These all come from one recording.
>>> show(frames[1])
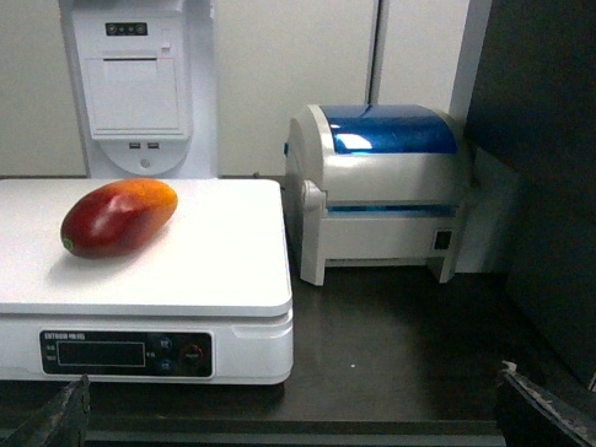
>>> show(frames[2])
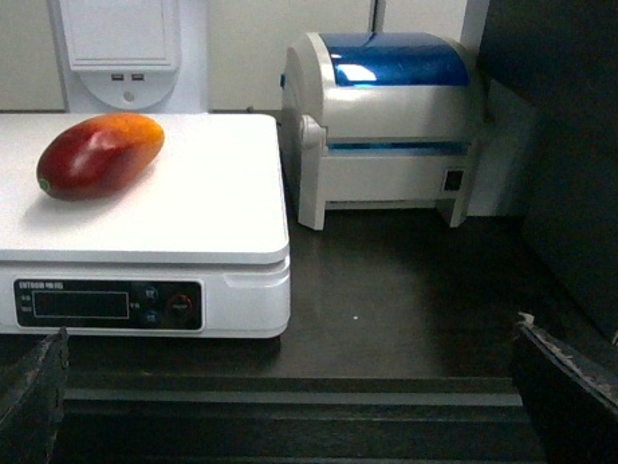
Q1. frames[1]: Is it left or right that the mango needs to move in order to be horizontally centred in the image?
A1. right

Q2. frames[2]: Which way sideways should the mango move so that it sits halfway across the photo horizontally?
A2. right

